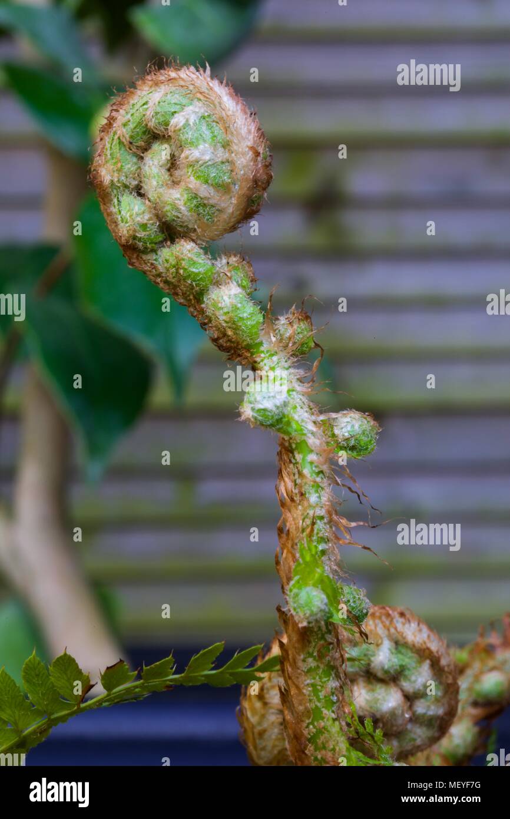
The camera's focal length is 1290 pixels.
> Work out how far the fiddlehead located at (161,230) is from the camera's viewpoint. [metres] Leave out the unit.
0.201
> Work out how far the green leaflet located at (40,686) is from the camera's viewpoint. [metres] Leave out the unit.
0.224
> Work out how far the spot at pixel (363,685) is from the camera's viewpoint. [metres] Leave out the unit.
0.227
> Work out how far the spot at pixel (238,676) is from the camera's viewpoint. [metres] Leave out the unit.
0.235
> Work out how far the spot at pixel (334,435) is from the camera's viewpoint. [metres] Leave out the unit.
0.198
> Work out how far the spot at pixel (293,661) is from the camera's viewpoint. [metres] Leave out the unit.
0.203
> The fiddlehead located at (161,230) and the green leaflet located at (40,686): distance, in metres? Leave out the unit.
0.082
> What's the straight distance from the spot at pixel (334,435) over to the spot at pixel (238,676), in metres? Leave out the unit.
0.060
